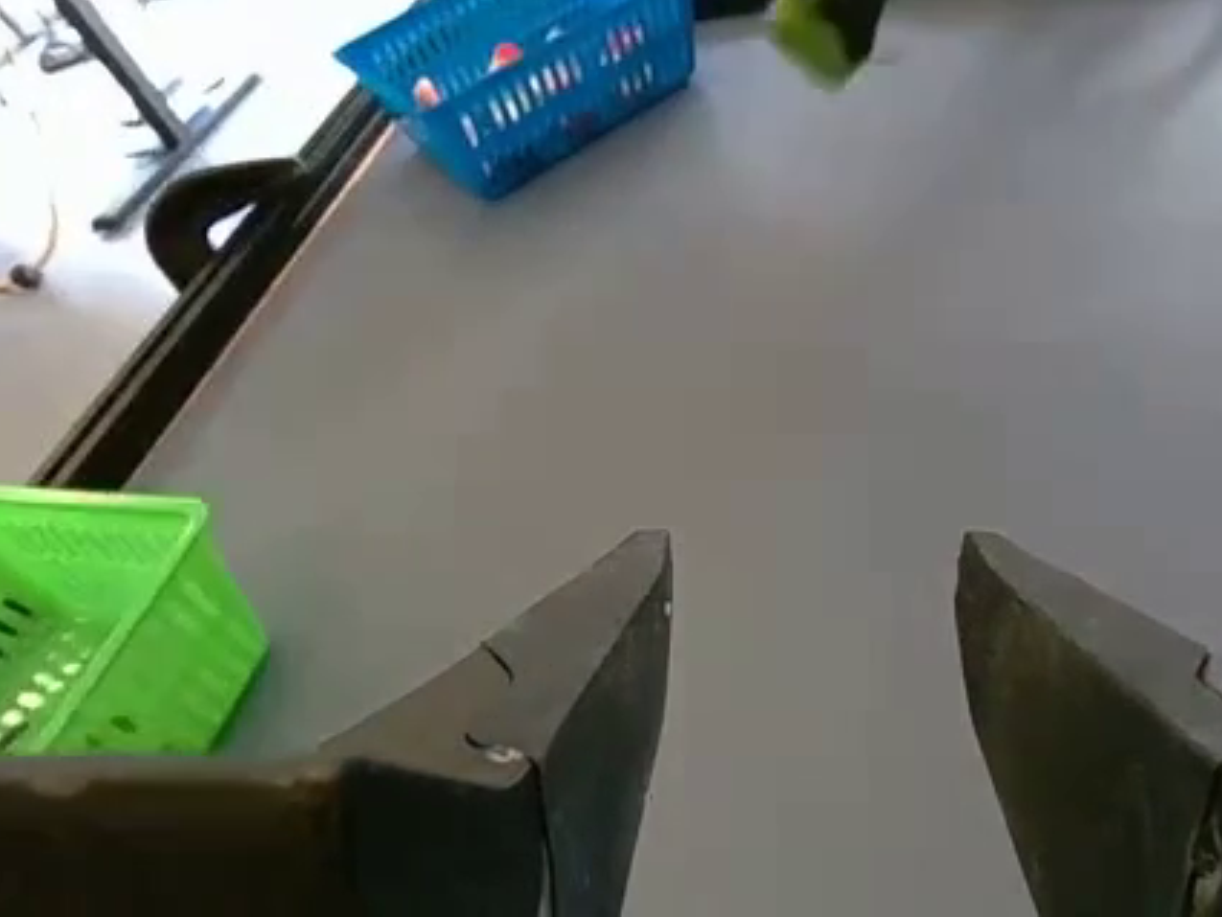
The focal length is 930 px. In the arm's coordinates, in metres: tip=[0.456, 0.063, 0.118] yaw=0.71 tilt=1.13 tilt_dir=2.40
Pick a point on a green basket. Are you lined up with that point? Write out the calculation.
Green basket: pixel (35, 630)
Spot straight below the gripper: (934, 899)
Gap right in the picture ≈ -0.279 m
Gap up in the picture ≈ 0.096 m
Picture right, in the arm's axes = (cos(yaw), sin(yaw)) = (cos(0.71), sin(0.71)) = (0.758, 0.652)
Picture up, in the arm's axes = (-sin(yaw), cos(yaw)) = (-0.652, 0.758)
Move = gap right * picture right + gap up * picture up = -0.279 * (0.758, 0.652) + 0.096 * (-0.652, 0.758) = (-0.274, -0.109) m
Target = tip + move = (0.456, 0.063) + (-0.274, -0.109) = (0.182, -0.046) m
Length of the move = sqrt((-0.274)^2 + (-0.109)^2) = 0.295 m
Lined up (within 0.02 m)? 0.295 >= 0.02, so no
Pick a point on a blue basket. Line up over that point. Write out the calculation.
Blue basket: pixel (593, 70)
Spot straight below the gripper: (934, 899)
Gap right in the picture ≈ -0.102 m
Gap up in the picture ≈ 0.343 m
Picture right, in the arm's axes = (cos(yaw), sin(yaw)) = (cos(0.71), sin(0.71)) = (0.758, 0.652)
Picture up, in the arm's axes = (-sin(yaw), cos(yaw)) = (-0.652, 0.758)
Move = gap right * picture right + gap up * picture up = -0.102 * (0.758, 0.652) + 0.343 * (-0.652, 0.758) = (-0.301, 0.193) m
Target = tip + move = (0.456, 0.063) + (-0.301, 0.193) = (0.155, 0.256) m
Length of the move = sqrt((-0.301)^2 + 0.193^2) = 0.358 m
Lined up to begin with (within 0.02 m)? 0.358 >= 0.02, so no
